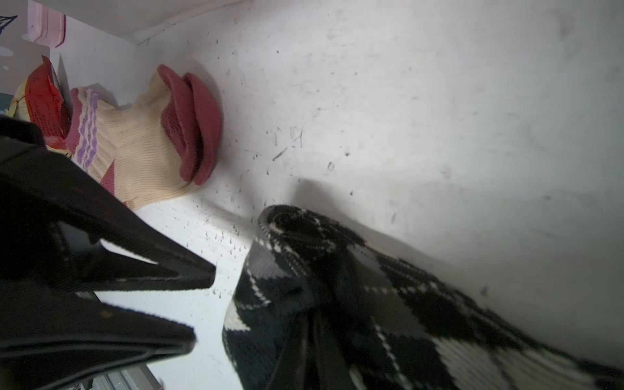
Prompt: Along the gripper's pointing direction, would the fabric at (146, 149) lie beyond a 200 mm advance?
Response: no

Prompt: In which direction and by how much should the end effector translate sideways to align with the fabric at (146, 149)? Measure in millimetres. Tell me briefly.
Response: 135 mm left, approximately.

